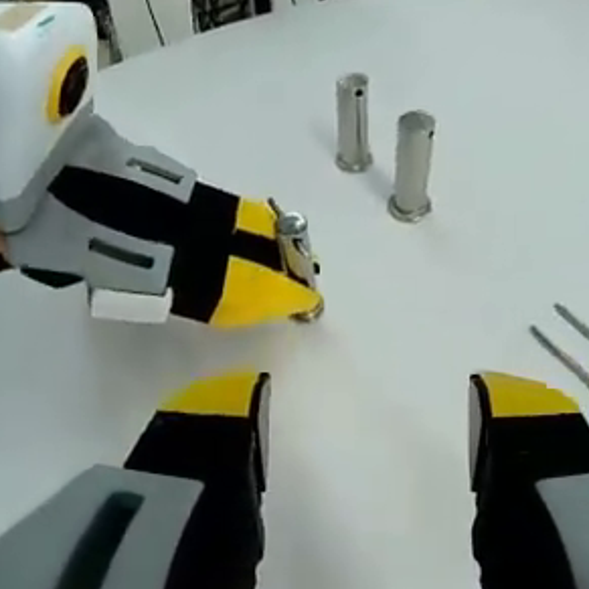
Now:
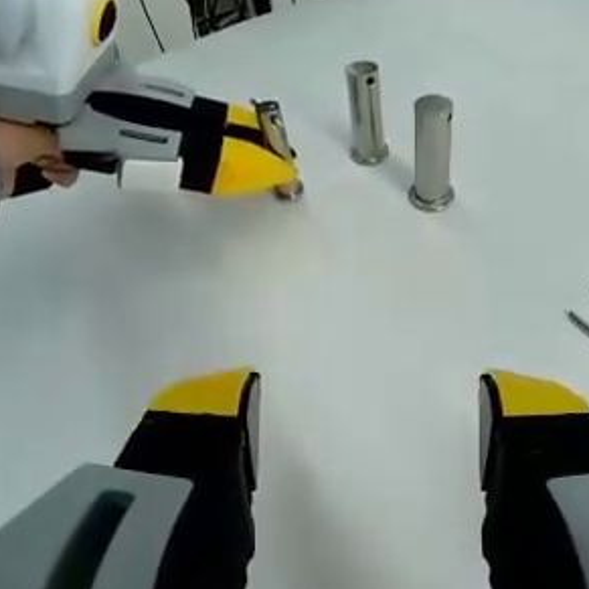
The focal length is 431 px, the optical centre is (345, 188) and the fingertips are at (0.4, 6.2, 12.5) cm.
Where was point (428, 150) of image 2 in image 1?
[409, 164]
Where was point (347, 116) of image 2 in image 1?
[334, 124]
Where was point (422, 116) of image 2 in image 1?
[404, 131]
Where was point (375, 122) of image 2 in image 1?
[361, 132]
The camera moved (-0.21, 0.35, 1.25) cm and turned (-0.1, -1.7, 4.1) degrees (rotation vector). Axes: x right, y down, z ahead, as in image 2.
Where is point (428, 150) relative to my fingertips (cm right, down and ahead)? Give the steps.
Same point in image 1: (409, 164)
Lens distortion: small
With the camera's turn undone = (409, 164) rotated by (0.1, 1.7, -4.1) degrees = (420, 158)
Parallax in x = 420 - 428 = -8 px, too small to triangulate
Estimated depth: about 21.9 cm
Right of the camera = (x - centre x) * depth / focal length = (428 - 345) * 21.9 / 431 = 4.2 cm
Down from the camera = (y - centre y) * depth / focal length = (150 - 188) * 21.9 / 431 = -1.9 cm
Offset = (right, down, depth) - fingertips = (4.2, -1.9, 21.9) - (0.4, 6.2, 12.5) = (3.8, -8.1, 9.4) cm
If I closed now, would that point be between the fingertips? no
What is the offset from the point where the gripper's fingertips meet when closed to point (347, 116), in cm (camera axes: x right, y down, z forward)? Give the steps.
Same point in image 1: (334, 124)
Lens distortion: small
With the camera's turn undone = (334, 124) rotated by (0.1, 1.7, -4.1) degrees = (342, 124)
Parallax in y = 124 - 116 = 8 px, too small to triangulate
Estimated depth: about 32.6 cm
Right of the camera = (x - centre x) * depth / focal length = (347 - 345) * 32.6 / 431 = 0.2 cm
Down from the camera = (y - centre y) * depth / focal length = (116 - 188) * 32.6 / 431 = -5.4 cm
Offset = (right, down, depth) - fingertips = (0.2, -5.4, 32.6) - (0.4, 6.2, 12.5) = (-0.2, -11.6, 20.1) cm
If I closed now, would that point be between the fingertips? no
